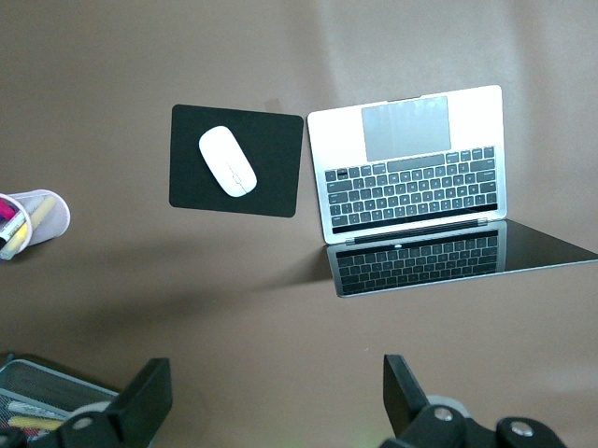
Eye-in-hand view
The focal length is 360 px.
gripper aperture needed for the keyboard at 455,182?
9.2 centimeters
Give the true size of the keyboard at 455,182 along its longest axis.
27.2 centimeters
